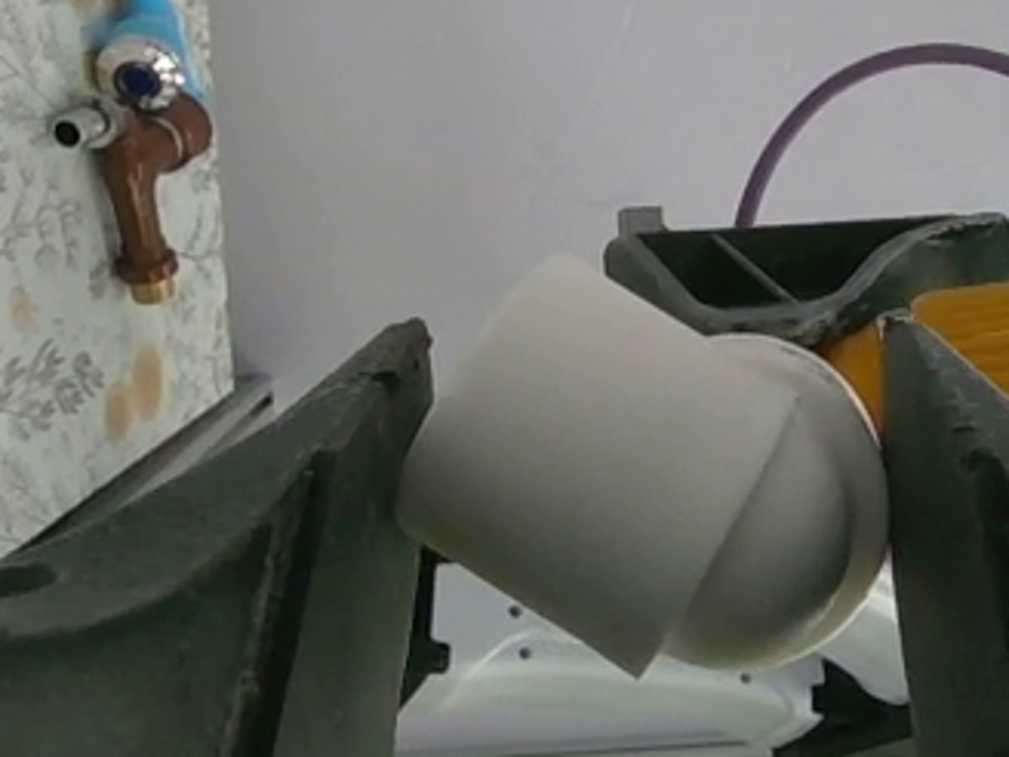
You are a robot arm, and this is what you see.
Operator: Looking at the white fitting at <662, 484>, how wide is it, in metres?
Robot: ~0.036 metres
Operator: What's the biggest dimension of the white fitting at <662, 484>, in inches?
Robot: ~2.0 inches
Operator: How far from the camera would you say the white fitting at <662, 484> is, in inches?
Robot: ~4.9 inches
